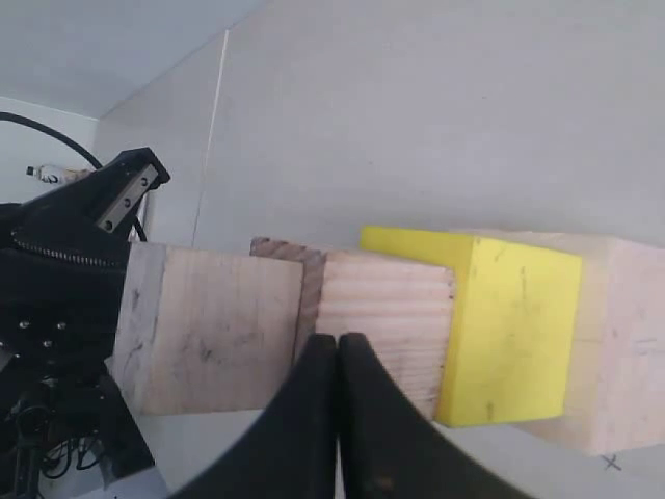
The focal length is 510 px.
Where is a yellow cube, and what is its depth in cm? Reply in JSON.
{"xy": [515, 295], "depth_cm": 17.3}
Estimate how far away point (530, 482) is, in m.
0.283
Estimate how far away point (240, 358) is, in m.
0.133
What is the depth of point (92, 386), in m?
1.109
